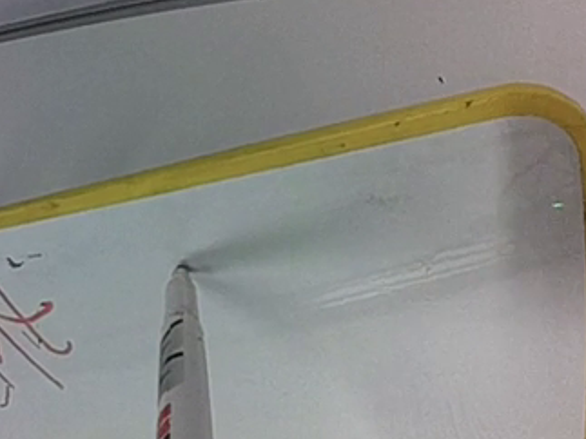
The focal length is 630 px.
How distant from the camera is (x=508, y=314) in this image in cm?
16.4

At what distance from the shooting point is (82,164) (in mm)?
502

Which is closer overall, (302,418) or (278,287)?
(278,287)

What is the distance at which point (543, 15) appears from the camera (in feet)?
1.29

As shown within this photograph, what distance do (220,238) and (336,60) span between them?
31.2cm

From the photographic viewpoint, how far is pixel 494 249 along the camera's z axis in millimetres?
151

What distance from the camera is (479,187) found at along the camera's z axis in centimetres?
14.0

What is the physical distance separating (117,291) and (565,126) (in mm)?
132

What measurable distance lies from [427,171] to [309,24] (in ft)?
1.20

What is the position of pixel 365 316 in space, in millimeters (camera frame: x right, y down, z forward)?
(20, 27, 173)

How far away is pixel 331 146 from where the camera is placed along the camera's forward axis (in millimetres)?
139

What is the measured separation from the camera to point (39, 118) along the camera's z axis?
56.6 cm

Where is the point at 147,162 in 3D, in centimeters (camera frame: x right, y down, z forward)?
(-11.2, -4.4, 47.4)

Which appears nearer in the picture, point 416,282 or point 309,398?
point 416,282

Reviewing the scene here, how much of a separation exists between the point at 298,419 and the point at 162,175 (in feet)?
0.35

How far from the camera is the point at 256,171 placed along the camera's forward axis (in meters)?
0.15

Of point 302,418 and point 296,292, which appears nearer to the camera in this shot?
point 296,292

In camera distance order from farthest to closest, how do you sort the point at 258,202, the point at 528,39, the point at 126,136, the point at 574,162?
1. the point at 126,136
2. the point at 528,39
3. the point at 258,202
4. the point at 574,162

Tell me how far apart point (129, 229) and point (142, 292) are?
0.083 feet

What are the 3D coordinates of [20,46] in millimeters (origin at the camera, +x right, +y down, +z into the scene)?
(-309, -199, 649)

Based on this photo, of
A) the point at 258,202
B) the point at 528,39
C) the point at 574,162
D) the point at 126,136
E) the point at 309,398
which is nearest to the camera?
the point at 574,162

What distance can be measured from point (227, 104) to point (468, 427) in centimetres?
32.9

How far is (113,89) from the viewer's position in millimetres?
538
